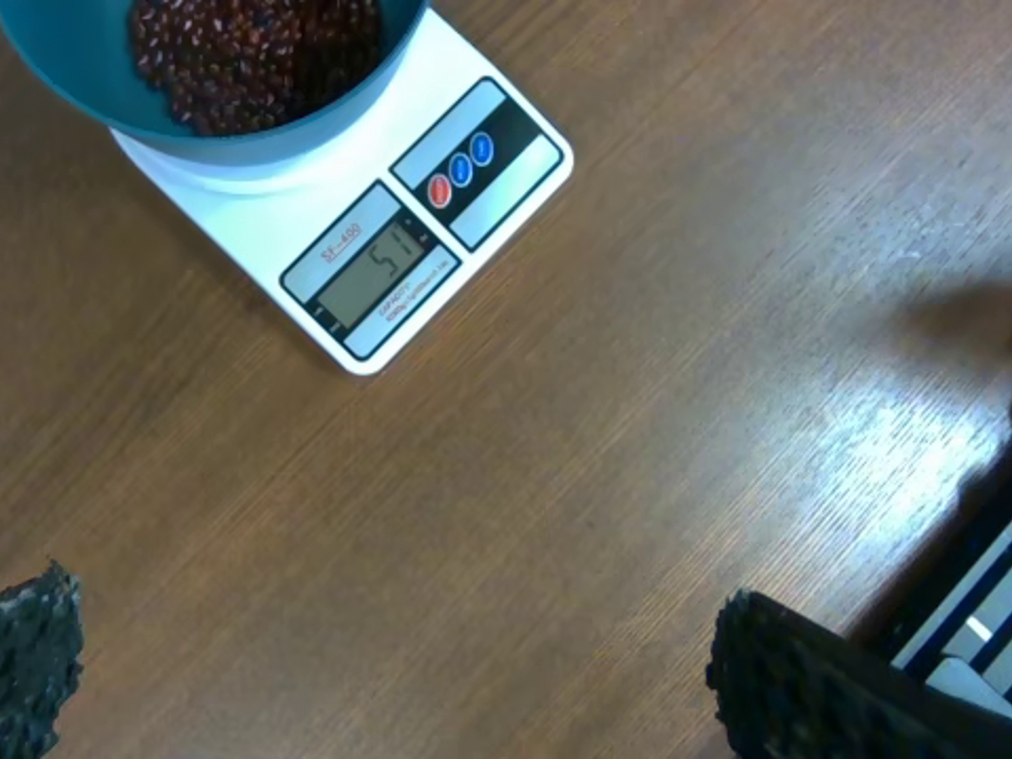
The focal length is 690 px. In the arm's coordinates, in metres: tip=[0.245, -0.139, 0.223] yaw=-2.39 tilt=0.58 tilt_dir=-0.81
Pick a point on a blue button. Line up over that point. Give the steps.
Blue button: at (479, 146)
Going straight down, the gripper lands at: (407, 512)
Error right in the image ≈ 0.032 m
Error up in the image ≈ 0.172 m
Image right, in the arm's axes = (cos(yaw), sin(yaw)) = (cos(-2.39), sin(-2.39)) = (-0.731, -0.683)
Image up, in the arm's axes = (-sin(yaw), cos(yaw)) = (0.683, -0.731)
Move = error right * image right + error up * image up = 0.032 * (-0.731, -0.683) + 0.172 * (0.683, -0.731) = (0.094, -0.148) m
New position = tip + move = (0.245, -0.139) + (0.094, -0.148) = (0.339, -0.287) m
Distance to move = sqrt(0.094^2 + (-0.148)^2) = 0.175 m
Lined up before moving (within 0.02 m)? 0.175 >= 0.02, so no
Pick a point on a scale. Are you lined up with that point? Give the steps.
Scale: at (361, 224)
Going straight down, the gripper lands at: (407, 512)
Error right in the image ≈ -0.023 m
Error up in the image ≈ 0.134 m
Image right, in the arm's axes = (cos(yaw), sin(yaw)) = (cos(-2.39), sin(-2.39)) = (-0.731, -0.683)
Image up, in the arm's axes = (-sin(yaw), cos(yaw)) = (0.683, -0.731)
Move = error right * image right + error up * image up = -0.023 * (-0.731, -0.683) + 0.134 * (0.683, -0.731) = (0.108, -0.082) m
New position = tip + move = (0.245, -0.139) + (0.108, -0.082) = (0.353, -0.221) m
Distance to move = sqrt(0.108^2 + (-0.082)^2) = 0.136 m
Lined up (within 0.02 m)? 0.136 >= 0.02, so no
